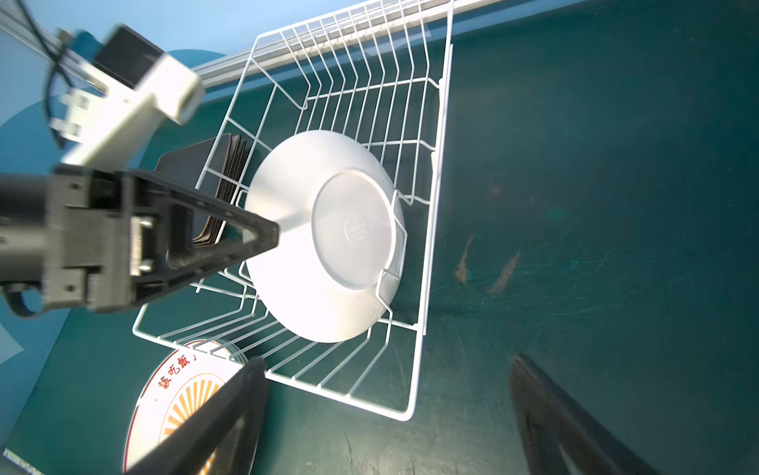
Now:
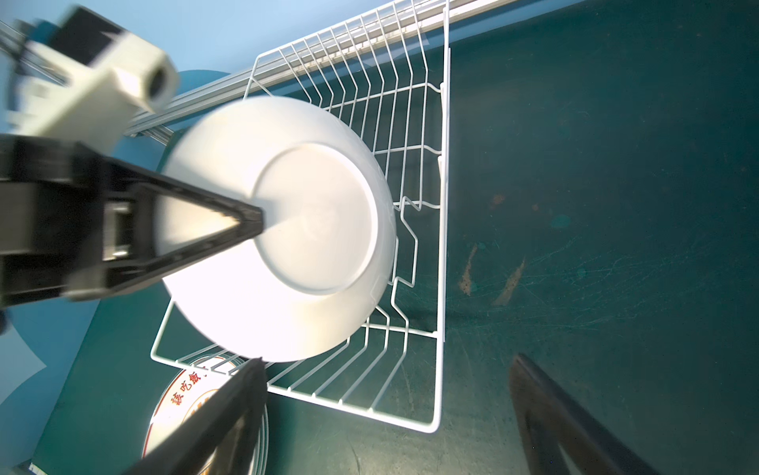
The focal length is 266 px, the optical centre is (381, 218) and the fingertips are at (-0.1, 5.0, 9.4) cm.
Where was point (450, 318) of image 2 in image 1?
[443, 306]
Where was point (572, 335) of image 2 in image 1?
[564, 322]
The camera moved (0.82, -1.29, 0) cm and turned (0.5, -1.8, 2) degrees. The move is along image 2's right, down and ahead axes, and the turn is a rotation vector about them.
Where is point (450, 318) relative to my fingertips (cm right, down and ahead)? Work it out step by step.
In image 1: (443, 306)
Lens distortion: small
Corrected for the turn = (443, 306) rotated by (-0.5, 1.8, -2) degrees = (455, 307)
Parallax in y = 307 − 318 = -11 px
Pixels from centre = 307 − 218 = 89 px
Depth = (focal length × move down − pixels from centre × move ahead) ÷ parallax = (266 × (-1.29) − 89 × 0) ÷ (-11) = (-343.14 − 0) ÷ (-11) = -343.14 ÷ (-11) = 31.2 cm
Right of the camera ≈ 8.1 cm
Down from the camera ≈ 11.0 cm
From the fingertips = (right, down, depth) − fingertips = (8.1, 11.0, 31.2) − (-0.1, 5.0, 9.4) = (8.2, 6.0, 21.8) cm
Would closing now pinch that exact spot? no
